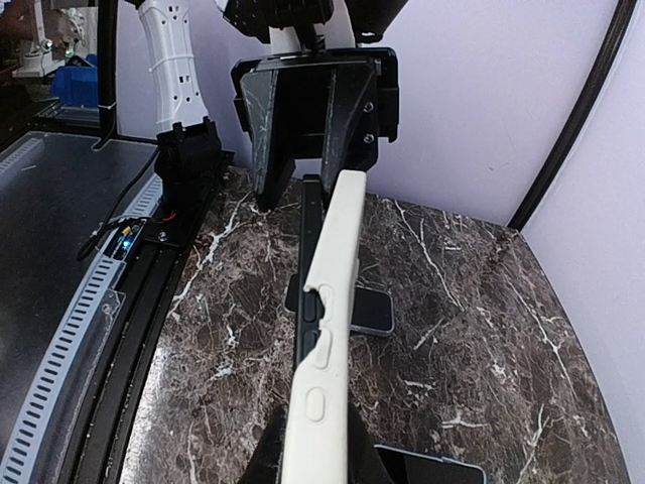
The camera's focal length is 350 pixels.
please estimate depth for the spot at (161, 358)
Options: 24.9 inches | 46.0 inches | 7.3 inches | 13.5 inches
13.5 inches
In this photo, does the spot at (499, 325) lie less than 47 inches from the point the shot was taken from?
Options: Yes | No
Yes
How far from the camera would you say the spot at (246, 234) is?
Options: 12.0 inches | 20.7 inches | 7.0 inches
20.7 inches
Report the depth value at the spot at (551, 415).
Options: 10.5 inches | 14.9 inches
14.9 inches
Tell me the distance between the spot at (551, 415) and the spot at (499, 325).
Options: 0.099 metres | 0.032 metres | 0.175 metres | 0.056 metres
0.175 metres
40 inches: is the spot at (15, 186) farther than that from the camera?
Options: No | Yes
No
